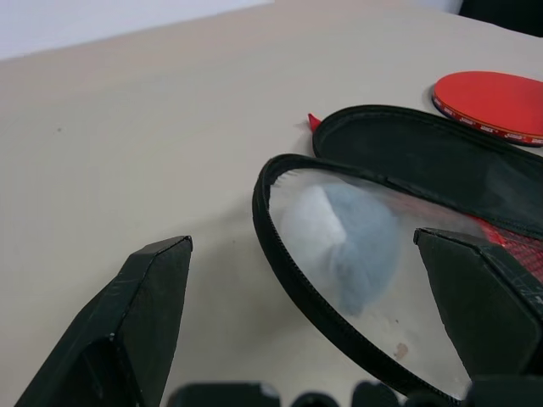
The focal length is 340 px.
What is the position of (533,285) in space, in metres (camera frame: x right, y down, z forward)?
(0.052, 0.016, 0.064)

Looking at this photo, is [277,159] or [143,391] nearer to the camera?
[143,391]

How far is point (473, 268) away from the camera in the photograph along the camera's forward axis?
76 millimetres

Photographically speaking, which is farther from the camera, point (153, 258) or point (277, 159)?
point (277, 159)

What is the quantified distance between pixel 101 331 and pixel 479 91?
468 millimetres

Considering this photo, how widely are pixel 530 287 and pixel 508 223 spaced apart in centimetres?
21.4

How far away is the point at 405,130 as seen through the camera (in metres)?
0.34

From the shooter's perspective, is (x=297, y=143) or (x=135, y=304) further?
(x=297, y=143)

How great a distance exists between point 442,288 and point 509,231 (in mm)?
189

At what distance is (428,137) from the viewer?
1.085ft

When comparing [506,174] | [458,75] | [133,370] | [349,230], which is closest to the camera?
[133,370]

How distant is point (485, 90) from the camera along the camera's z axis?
15.64 inches

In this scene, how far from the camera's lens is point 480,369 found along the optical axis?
72 mm

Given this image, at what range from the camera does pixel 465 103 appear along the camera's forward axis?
0.37 m

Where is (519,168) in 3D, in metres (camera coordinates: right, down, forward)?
(0.232, -0.034, 0.305)

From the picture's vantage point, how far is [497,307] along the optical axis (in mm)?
67

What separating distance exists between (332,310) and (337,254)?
0.146 ft

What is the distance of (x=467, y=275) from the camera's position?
0.255 ft

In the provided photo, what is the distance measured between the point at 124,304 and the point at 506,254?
8.1 centimetres

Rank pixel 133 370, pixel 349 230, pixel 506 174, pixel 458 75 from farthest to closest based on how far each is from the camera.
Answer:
pixel 458 75, pixel 506 174, pixel 349 230, pixel 133 370

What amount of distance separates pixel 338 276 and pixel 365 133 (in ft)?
0.71

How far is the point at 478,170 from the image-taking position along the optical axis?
29.8 centimetres

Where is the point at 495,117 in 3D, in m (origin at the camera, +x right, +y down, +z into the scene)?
(0.243, -0.095, 0.353)
